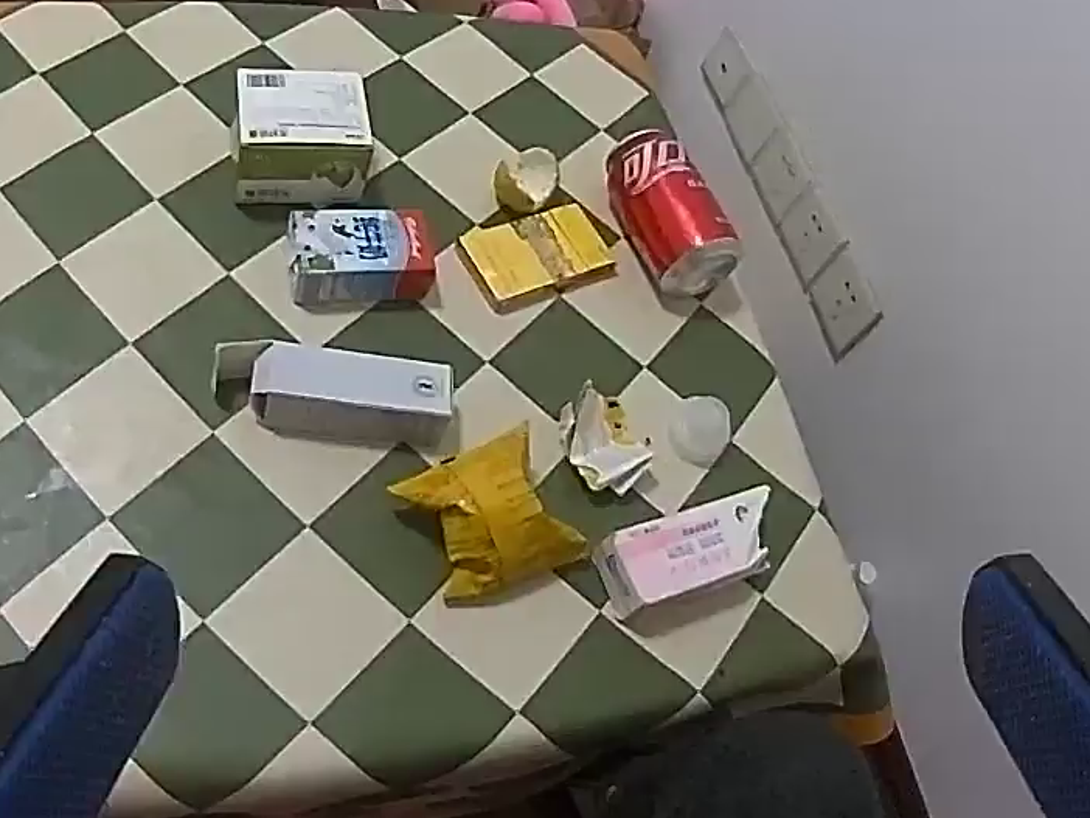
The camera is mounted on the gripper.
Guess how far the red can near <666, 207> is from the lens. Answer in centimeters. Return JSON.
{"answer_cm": 66}
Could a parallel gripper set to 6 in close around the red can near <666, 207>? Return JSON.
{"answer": true}
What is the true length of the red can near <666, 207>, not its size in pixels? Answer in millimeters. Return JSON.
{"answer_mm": 123}
